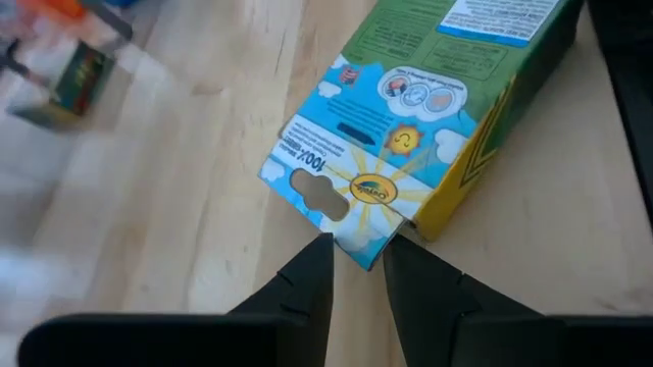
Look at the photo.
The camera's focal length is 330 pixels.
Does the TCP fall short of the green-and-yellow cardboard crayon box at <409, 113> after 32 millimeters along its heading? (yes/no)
No
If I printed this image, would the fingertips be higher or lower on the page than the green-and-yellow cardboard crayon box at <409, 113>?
Lower
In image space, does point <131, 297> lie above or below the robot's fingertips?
Below
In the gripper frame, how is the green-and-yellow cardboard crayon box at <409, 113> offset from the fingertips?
Right 1.7 centimeters, then up 4.1 centimeters, then forward 1.5 centimeters
